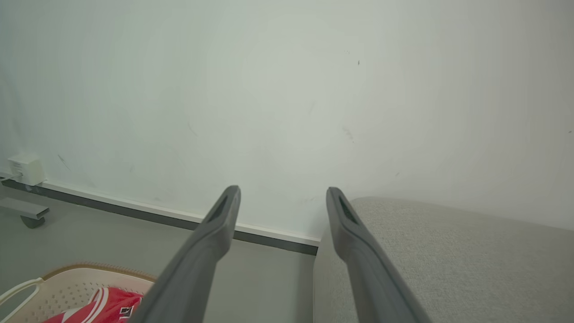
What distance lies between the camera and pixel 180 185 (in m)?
0.69

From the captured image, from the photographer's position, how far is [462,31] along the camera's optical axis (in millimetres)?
431

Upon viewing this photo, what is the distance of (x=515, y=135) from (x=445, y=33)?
1.003 feet

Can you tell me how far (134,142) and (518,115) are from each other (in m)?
1.01

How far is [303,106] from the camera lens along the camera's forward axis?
1.777 feet

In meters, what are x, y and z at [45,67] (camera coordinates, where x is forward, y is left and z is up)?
(0.569, 0.678, 0.313)

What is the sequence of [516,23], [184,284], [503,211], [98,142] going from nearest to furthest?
[184,284]
[516,23]
[503,211]
[98,142]

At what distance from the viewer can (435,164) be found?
0.56 meters

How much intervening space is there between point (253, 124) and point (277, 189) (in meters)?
0.20

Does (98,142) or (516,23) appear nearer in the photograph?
(516,23)

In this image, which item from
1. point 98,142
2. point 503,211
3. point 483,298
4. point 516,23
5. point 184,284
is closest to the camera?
point 184,284

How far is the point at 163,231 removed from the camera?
2.428ft

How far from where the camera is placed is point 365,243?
73 mm

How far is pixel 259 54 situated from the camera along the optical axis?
0.50 metres

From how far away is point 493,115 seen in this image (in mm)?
491

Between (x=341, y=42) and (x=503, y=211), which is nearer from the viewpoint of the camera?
(x=341, y=42)

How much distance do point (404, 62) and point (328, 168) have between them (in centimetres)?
30.1

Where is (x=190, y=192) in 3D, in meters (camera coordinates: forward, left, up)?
(0.700, 0.308, -0.043)

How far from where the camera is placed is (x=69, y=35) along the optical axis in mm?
525

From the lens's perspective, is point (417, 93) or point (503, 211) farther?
point (503, 211)

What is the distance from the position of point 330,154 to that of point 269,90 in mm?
227

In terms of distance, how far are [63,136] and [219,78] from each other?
0.57 meters

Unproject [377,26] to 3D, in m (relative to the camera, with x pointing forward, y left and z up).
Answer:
(0.449, -0.192, 0.322)
